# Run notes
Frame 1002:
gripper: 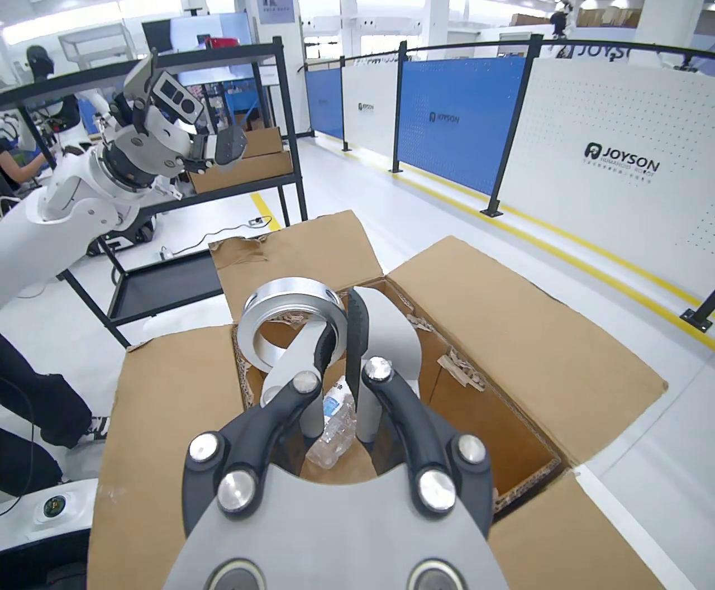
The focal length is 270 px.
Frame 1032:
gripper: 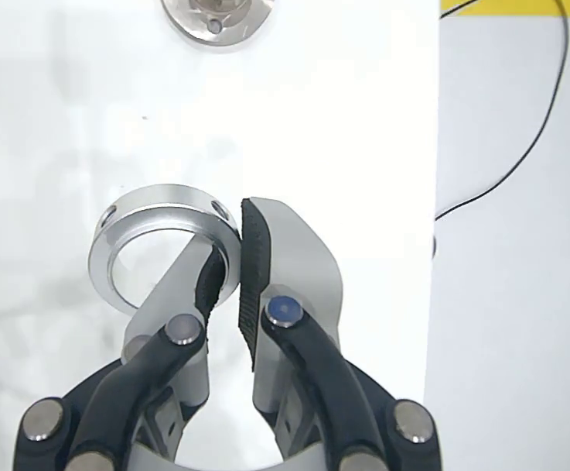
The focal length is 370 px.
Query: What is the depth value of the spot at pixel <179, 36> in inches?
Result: 6.9 inches.
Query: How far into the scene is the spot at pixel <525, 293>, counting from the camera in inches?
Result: 39.4 inches.
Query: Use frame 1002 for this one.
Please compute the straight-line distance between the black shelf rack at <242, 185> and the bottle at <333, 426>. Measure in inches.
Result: 27.1 inches.
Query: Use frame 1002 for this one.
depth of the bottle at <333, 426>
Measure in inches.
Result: 13.9 inches.
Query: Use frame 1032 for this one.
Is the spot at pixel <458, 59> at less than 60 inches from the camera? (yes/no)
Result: Yes.
